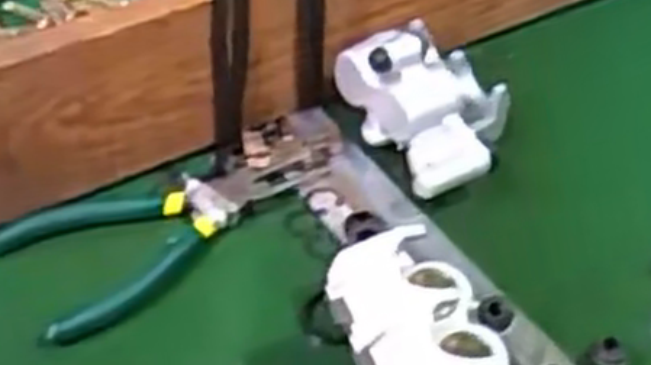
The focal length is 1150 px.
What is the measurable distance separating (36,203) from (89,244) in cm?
3.1

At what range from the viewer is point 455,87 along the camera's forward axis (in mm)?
588

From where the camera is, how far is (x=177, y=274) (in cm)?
53.9

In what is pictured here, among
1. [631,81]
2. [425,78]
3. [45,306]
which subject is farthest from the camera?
[631,81]

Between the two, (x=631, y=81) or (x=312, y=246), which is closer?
(x=312, y=246)

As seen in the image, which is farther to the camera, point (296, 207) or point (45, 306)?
point (296, 207)

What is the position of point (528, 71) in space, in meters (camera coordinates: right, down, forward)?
(0.126, -0.069, 0.709)

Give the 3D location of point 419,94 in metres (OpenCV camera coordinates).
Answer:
(0.048, -0.044, 0.578)

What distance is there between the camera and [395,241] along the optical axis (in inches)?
18.74

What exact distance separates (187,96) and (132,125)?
1.25 inches

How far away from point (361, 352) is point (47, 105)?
7.18 inches

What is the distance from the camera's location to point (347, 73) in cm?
59.2

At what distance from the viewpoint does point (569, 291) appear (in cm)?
61.0

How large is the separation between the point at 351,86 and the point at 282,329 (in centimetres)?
13.8

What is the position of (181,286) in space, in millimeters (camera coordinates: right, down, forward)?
(-66, 48, 535)

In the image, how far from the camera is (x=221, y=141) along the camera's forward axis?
1.997ft

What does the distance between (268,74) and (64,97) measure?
11.3 centimetres

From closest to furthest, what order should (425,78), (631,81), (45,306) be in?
(45,306) < (425,78) < (631,81)

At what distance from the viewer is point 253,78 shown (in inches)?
23.16

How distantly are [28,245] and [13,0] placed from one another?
0.205 metres

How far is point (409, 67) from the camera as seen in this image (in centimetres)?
57.5

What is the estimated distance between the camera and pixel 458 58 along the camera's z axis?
605mm
